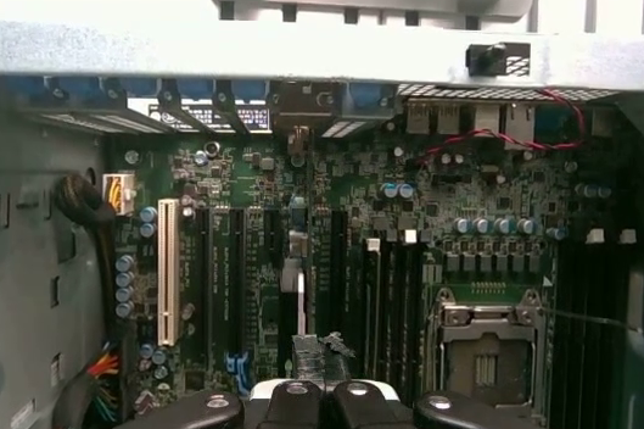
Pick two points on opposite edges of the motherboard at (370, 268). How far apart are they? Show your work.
Real size ≈ 27.3 cm
Opposite edges: (117, 272), (558, 266)
Size in pixels = √((558 - 117)² + (272 - 266)²) = 441 px
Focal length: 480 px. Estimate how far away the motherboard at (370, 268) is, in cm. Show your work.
Distance = focal length × real size / size in pixels = 480 × 27.3 / 441 = 29.7 cm
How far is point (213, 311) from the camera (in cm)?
29.3
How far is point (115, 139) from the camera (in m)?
0.287
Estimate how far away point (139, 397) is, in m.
0.292
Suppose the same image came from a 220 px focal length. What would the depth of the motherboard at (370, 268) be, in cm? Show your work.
Distance = focal length × real size / size in pixels = 220 × 27.3 / 441 = 13.6 cm
